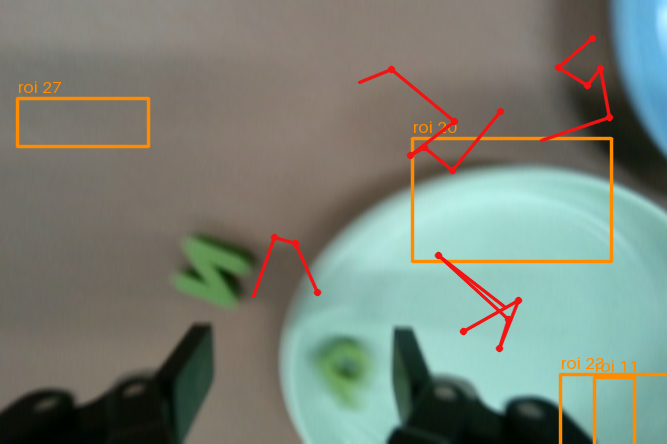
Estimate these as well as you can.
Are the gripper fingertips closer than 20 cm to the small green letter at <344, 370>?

yes

